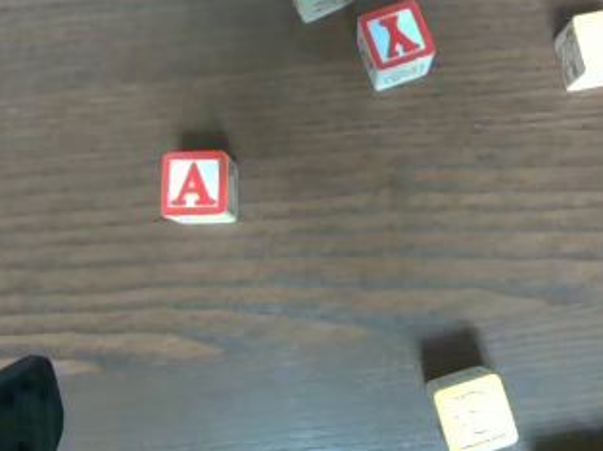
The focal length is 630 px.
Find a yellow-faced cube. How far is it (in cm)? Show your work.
Location: (473, 415)
Edges: (438, 423), (508, 400)
Size in the image = √((508 − 438)² + (423 − 400)²) = 74 px
Actual size ≈ 3.2 cm
Distance from the camera = focal length × actual size / size in the image = 630 × 3.2 / 74 = 27.2 cm
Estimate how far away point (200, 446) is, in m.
0.30
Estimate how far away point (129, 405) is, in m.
0.30
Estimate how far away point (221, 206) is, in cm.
28.7
